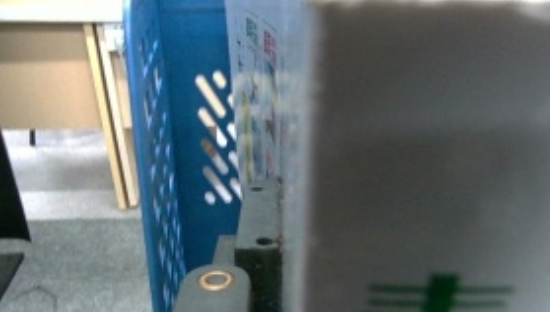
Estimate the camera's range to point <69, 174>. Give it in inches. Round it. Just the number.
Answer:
70
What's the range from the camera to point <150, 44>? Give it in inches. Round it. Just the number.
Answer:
7
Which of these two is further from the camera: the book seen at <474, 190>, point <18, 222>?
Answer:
point <18, 222>
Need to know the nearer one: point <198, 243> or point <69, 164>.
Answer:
point <198, 243>
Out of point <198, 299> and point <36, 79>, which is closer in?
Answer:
point <198, 299>
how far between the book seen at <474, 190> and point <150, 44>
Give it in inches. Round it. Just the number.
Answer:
7
